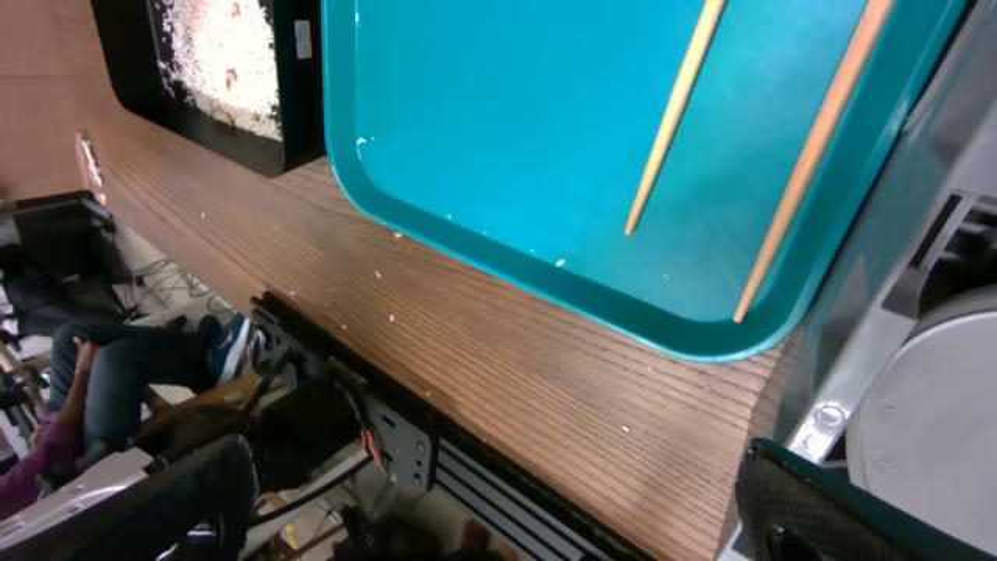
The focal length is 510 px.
Q: How long is a straight line from the fingertips to the chopsticks @ (678, 116), in centimetres? Digits only.
A: 18.3
